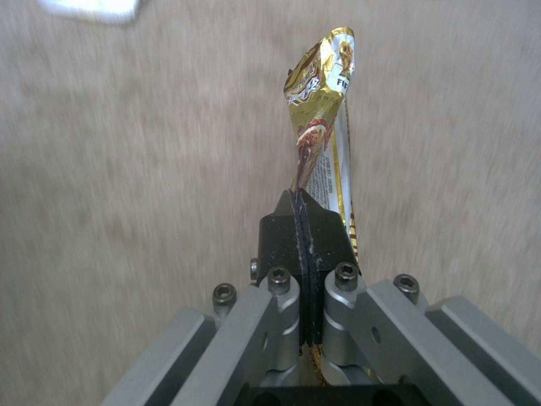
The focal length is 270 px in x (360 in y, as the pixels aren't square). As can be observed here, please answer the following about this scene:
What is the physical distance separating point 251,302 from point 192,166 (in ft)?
0.43

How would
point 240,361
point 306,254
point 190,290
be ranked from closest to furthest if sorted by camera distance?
point 240,361, point 306,254, point 190,290

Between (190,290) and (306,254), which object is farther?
(190,290)

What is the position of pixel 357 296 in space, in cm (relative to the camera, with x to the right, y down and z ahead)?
(2.7, 2.2, 8.4)

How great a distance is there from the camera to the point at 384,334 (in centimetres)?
7.4

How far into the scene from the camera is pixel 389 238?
0.604 feet

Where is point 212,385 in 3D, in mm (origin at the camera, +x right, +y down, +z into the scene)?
(-13, 31, 61)

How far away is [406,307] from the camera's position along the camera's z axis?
7.4cm

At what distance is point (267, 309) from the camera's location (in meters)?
0.08

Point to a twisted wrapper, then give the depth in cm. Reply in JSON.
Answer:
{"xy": [323, 106], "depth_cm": 13.2}

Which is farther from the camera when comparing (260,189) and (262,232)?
(260,189)

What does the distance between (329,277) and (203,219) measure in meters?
0.11

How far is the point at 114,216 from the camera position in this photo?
17.5 centimetres

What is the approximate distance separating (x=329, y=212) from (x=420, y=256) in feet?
0.31

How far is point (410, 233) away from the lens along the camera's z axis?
0.610 ft

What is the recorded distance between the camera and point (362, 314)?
0.08 meters

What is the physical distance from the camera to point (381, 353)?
77 mm

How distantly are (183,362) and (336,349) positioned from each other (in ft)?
0.17
